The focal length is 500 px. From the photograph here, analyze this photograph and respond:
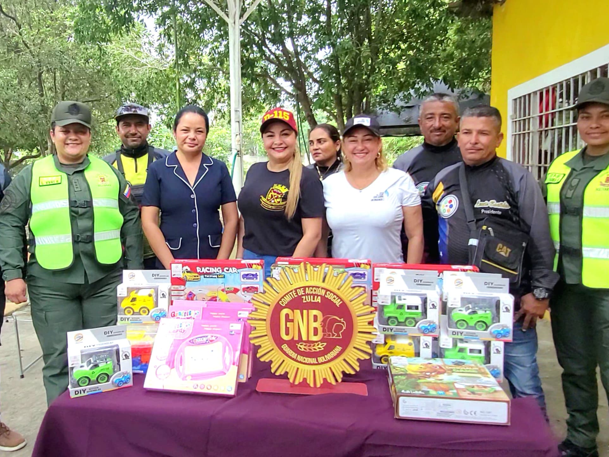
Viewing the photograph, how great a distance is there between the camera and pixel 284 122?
8.45 feet

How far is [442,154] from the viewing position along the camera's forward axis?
3.27 meters

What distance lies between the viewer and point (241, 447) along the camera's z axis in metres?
1.50

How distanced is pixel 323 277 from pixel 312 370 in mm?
312

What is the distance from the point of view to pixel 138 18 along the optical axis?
825 centimetres

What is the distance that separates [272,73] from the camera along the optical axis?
8.69 metres

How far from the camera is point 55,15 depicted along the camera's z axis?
9802 mm

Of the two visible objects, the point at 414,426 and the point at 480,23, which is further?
the point at 480,23

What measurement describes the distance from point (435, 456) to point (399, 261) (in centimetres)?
125

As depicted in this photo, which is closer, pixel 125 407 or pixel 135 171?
pixel 125 407

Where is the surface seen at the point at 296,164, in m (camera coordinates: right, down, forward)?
(-0.04, -0.34, 2.65)

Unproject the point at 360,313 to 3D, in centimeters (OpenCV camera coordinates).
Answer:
(18, 27, 160)

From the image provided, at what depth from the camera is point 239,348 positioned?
5.52 ft

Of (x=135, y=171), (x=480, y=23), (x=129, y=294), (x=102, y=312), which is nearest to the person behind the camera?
(x=129, y=294)

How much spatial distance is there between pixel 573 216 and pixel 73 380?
221 cm

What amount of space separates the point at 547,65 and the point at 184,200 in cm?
376

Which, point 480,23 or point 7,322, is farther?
point 480,23

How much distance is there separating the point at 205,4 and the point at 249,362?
747 cm

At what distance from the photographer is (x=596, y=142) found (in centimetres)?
231

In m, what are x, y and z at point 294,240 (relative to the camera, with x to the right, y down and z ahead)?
(-0.06, 0.07, 2.69)

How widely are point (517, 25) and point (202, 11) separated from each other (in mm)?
4822

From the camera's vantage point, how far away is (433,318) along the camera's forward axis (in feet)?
5.60

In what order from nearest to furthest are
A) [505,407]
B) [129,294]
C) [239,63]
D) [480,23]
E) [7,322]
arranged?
[505,407] < [129,294] < [7,322] < [239,63] < [480,23]
